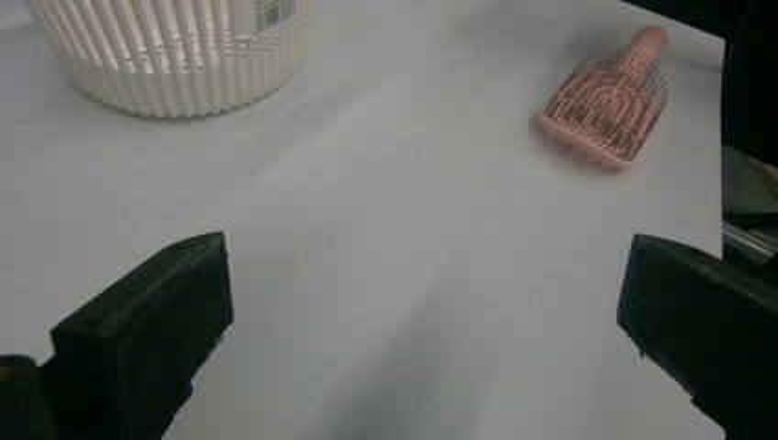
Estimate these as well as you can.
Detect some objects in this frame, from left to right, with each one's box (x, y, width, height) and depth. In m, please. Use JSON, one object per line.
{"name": "white plastic basket", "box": [26, 0, 284, 117], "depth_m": 0.196}
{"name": "pink hair brush", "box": [536, 26, 132, 143], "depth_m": 0.295}

